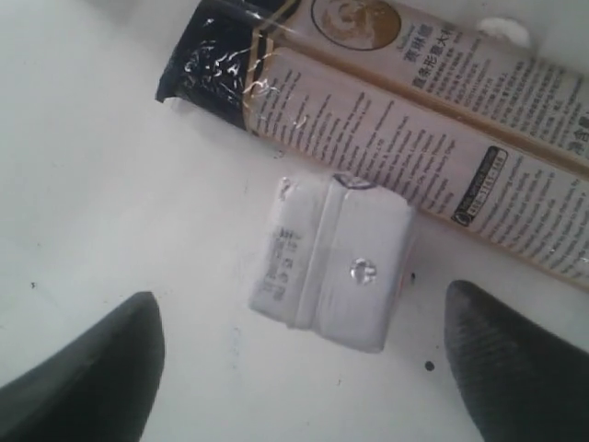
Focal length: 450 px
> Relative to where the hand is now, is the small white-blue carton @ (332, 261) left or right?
Right.
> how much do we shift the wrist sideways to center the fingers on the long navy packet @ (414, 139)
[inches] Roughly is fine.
Should be 2 in right.
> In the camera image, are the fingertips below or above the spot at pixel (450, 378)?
The fingertips appear above the spot at pixel (450, 378) in the camera image.
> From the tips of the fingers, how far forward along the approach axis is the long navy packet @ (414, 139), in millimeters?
Still 96 mm.
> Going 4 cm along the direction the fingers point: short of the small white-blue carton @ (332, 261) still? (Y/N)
N
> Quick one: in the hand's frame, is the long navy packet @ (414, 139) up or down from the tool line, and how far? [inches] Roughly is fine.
Move 1 in up.
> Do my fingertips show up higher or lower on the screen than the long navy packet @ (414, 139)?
In the picture, the fingertips appear lower than the long navy packet @ (414, 139).
